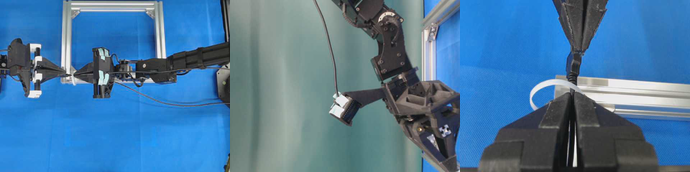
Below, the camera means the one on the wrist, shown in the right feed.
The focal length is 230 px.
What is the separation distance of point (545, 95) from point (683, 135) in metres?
0.152

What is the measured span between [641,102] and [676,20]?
201 millimetres

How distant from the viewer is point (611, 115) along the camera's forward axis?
0.363ft

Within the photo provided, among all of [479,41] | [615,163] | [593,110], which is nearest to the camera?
[615,163]

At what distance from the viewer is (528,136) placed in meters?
0.089

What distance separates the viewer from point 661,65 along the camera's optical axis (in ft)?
0.979

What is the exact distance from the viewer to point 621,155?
7.8 cm

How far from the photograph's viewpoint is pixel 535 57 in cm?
28.3

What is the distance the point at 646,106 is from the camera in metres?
0.223

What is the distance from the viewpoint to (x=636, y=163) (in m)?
0.078

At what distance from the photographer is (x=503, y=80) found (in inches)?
10.19

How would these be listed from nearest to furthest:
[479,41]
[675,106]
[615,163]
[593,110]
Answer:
1. [615,163]
2. [593,110]
3. [675,106]
4. [479,41]

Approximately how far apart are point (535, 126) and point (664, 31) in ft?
0.982

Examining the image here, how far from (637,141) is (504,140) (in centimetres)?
4.8

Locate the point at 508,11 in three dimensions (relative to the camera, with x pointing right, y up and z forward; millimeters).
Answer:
(-91, 108, 325)

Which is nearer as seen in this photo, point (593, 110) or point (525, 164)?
point (525, 164)

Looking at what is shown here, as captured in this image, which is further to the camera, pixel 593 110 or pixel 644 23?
pixel 644 23

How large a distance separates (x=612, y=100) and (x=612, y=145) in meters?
0.141

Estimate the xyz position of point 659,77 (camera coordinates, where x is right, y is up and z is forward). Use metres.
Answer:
(0.106, 0.015, 0.287)

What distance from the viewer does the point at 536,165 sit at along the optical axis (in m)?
0.079

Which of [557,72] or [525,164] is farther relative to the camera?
[557,72]

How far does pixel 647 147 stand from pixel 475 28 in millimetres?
283

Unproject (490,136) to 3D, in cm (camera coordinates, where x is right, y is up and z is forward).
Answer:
(-7.9, -4.5, 22.1)
